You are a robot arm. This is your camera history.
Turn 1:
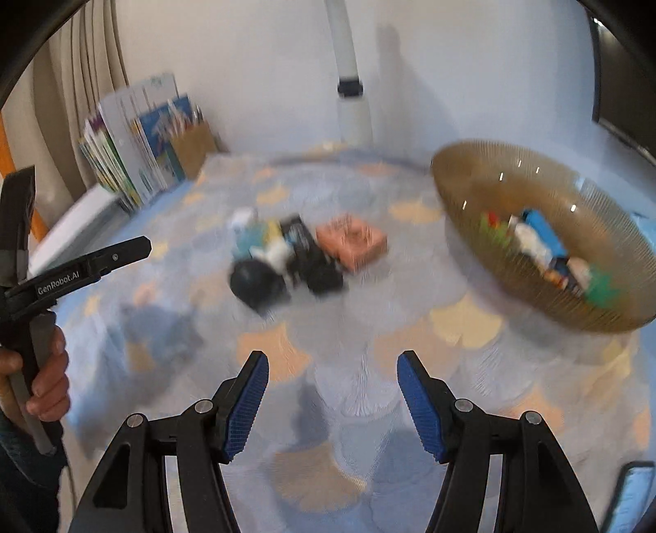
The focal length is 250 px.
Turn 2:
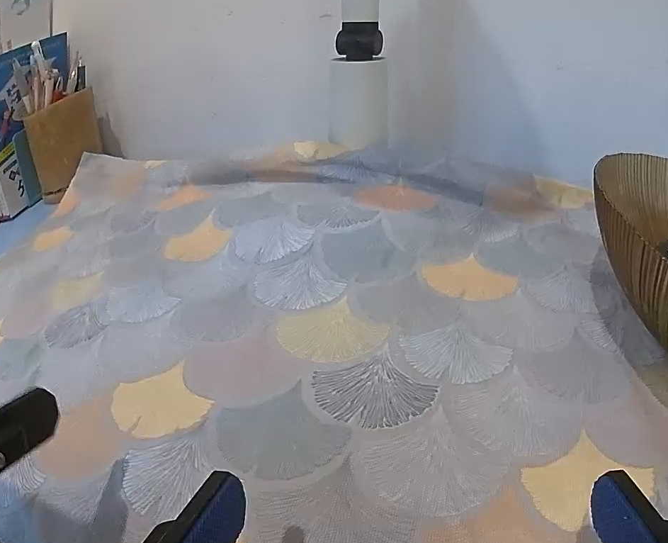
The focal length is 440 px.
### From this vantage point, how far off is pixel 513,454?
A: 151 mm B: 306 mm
A

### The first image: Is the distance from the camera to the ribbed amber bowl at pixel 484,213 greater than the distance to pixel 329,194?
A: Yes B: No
B

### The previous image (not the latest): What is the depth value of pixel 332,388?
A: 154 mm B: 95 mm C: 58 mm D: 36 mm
A

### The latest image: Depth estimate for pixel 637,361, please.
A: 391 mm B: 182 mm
B

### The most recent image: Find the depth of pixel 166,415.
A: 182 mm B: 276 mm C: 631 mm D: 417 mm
A

